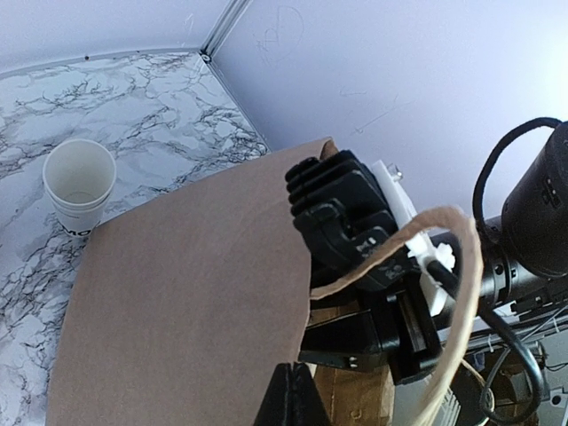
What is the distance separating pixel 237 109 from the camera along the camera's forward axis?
66.7 centimetres

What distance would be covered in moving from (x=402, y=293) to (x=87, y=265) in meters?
0.35

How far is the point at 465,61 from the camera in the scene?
417 millimetres

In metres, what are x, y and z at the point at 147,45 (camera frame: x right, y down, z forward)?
(-0.337, -0.411, 0.577)

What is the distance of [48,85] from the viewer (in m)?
0.39

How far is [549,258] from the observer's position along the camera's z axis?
3.91 inches

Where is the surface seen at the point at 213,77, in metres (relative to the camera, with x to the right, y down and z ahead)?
(-0.188, -0.349, 0.671)

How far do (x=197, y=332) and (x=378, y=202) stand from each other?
0.416 ft

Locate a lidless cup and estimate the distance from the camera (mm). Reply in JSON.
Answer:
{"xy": [80, 182], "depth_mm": 314}

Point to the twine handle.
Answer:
(462,306)

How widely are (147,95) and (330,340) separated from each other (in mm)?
581

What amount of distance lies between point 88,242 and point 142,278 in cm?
18.2

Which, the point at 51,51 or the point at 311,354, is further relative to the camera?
the point at 51,51

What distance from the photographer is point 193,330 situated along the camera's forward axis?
0.16 m

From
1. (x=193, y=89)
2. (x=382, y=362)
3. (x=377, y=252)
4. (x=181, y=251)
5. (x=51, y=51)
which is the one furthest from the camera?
(x=193, y=89)

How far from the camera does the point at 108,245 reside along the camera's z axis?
11.55 inches

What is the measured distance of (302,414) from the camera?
63mm

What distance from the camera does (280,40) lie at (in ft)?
2.01

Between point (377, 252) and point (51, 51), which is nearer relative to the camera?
point (377, 252)
